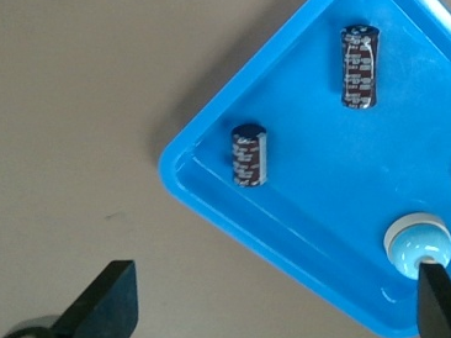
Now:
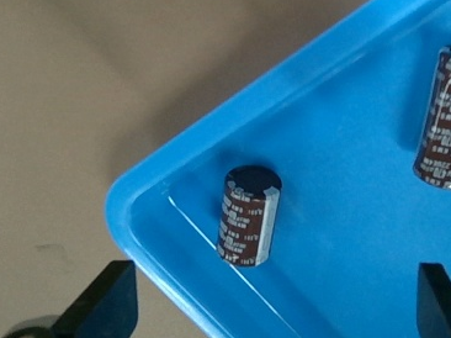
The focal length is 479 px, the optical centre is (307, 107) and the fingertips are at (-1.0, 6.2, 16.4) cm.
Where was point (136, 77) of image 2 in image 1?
[159, 84]
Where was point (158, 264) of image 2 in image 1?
[198, 200]
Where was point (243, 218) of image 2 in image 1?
[248, 155]
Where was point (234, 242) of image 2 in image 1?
[245, 172]
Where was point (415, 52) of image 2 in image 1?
[328, 34]
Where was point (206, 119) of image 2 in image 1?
[215, 99]
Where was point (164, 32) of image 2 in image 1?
[174, 53]
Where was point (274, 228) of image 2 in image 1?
[267, 158]
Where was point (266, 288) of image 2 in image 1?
[267, 200]
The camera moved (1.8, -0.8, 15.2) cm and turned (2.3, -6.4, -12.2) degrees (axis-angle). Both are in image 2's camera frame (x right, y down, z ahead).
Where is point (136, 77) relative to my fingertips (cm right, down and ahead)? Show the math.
Same point in image 1: (159, 84)
Lens distortion: small
With the camera's turn undone = (159, 84) rotated by (-2.3, 6.4, 12.2) degrees = (222, 79)
Shift in x = 222 − 136 = 86 px
Pixels from centre = 222 − 307 = -85 px
Depth = (focal length × move right − pixels from centre × move ahead) ÷ shift = (479 × 1.8 − (-85) × 15.2) ÷ 86 = (862.2 − (-1292)) ÷ 86 = 2154.2 ÷ 86 = 25.0 cm
Right of the camera = (x − centre x) × depth ÷ focal length = (136 − 307) × 25.0 ÷ 479 = -8.9 cm
Down from the camera = (y − centre y) × depth ÷ focal length = (77 − 107) × 25.0 ÷ 479 = -1.6 cm
Offset = (right, down, depth) − fingertips = (-8.9, -1.6, 25.0) − (-1.0, 6.2, 16.4) = (-7.9, -7.8, 8.6) cm
Is that point where the fingertips would close? no
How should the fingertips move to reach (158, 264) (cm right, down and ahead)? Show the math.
Same point in image 1: (198, 200)
Lens distortion: small
With the camera's turn undone = (198, 200) rotated by (-2.3, 6.4, 12.2) degrees = (233, 199)
Shift in x = 233 − 158 = 75 px
Pixels from centre = 233 − 307 = -74 px
Depth = (focal length × move right − pixels from centre × move ahead) ÷ shift = (479 × 1.8 − (-74) × 15.2) ÷ 75 = (862.2 − (-1124.8)) ÷ 75 = 1987 ÷ 75 = 26.5 cm
Right of the camera = (x − centre x) × depth ÷ focal length = (158 − 307) × 26.5 ÷ 479 = -8.2 cm
Down from the camera = (y − centre y) × depth ÷ focal length = (264 − 107) × 26.5 ÷ 479 = 8.7 cm
Offset = (right, down, depth) − fingertips = (-8.2, 8.7, 26.5) − (-1.0, 6.2, 16.4) = (-7.2, 2.5, 10.1) cm
Is that point where the fingertips would close? no
